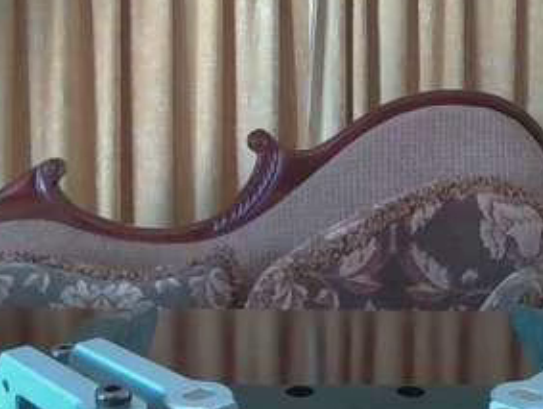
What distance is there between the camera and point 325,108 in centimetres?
249.1

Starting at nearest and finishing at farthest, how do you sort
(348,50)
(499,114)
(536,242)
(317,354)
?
(317,354) → (536,242) → (499,114) → (348,50)

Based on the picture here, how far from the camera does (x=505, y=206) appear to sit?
1711mm

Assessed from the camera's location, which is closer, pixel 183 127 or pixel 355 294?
pixel 355 294

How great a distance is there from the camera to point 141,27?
249.3cm

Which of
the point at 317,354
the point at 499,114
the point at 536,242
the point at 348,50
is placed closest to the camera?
the point at 317,354

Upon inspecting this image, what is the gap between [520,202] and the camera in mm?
1729

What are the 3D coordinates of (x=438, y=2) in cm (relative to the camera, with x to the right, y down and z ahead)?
(56.6, -68.3, 247.6)

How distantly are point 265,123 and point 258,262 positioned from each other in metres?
0.707

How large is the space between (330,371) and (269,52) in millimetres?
1923

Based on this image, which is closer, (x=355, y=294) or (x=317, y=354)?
(x=317, y=354)

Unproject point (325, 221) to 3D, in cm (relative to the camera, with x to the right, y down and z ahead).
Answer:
(13.9, 4.2, 192.8)

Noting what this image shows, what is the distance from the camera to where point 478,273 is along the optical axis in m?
1.688

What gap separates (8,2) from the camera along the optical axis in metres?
2.512

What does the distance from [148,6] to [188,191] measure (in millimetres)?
632

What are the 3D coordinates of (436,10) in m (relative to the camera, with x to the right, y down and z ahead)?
(0.560, -0.657, 2.481)

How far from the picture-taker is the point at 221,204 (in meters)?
2.550

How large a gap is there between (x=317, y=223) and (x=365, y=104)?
71.6 cm

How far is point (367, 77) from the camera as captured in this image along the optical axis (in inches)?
98.89

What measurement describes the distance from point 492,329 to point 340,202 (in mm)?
1202

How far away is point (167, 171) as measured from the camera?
99.73 inches

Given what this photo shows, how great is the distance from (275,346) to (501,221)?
44.24 inches

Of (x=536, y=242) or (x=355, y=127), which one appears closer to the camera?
(x=536, y=242)
